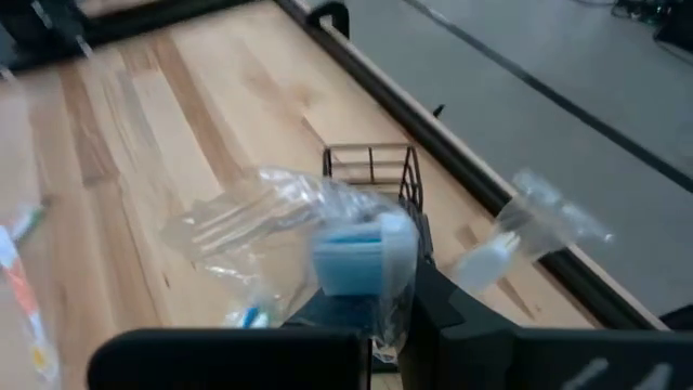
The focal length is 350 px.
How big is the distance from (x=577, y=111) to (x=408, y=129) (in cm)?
168.7

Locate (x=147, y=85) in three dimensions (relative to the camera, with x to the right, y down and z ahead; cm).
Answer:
(-28.4, -15.8, 49.7)

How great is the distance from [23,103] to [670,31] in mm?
2869

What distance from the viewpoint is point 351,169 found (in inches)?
15.92

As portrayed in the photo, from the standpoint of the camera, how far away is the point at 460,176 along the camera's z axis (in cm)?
38.5

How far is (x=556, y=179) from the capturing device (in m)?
1.469

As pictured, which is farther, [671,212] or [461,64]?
[461,64]

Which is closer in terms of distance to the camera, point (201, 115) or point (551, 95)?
point (201, 115)

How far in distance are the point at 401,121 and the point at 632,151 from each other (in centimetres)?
164.4

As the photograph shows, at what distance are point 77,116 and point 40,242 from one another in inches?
7.53

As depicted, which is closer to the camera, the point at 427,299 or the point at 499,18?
the point at 427,299

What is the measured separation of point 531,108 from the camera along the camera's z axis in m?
1.722

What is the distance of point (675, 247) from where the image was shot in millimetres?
1275

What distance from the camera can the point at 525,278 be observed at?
32.6 centimetres

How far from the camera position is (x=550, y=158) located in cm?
153.4

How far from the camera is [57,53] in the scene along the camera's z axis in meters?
0.522

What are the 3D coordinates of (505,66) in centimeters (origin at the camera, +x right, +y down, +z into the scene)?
(86.8, -71.1, 192.7)
